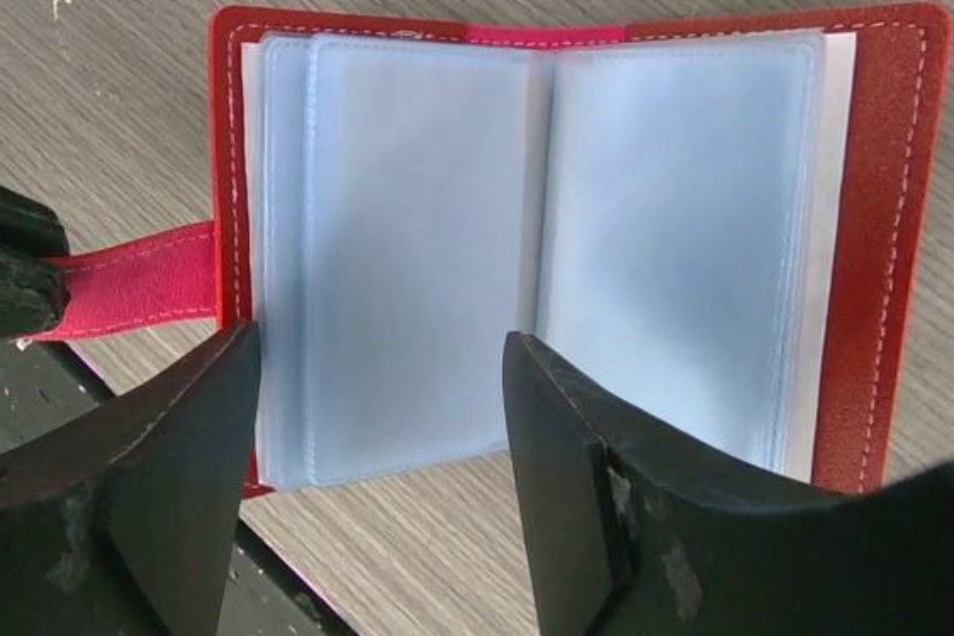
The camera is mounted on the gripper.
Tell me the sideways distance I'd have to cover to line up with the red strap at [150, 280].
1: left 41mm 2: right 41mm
1
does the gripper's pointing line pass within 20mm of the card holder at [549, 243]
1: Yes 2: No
2
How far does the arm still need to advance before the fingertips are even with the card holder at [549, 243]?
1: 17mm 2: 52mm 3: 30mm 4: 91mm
3
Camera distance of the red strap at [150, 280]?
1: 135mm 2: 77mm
1
